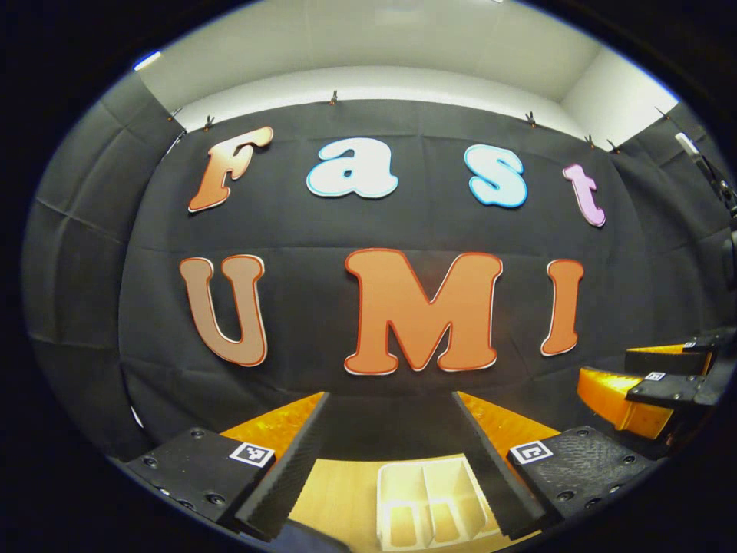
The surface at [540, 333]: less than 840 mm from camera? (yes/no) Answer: Yes.
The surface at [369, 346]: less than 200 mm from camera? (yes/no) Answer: No.
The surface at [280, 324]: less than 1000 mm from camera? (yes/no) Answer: Yes.
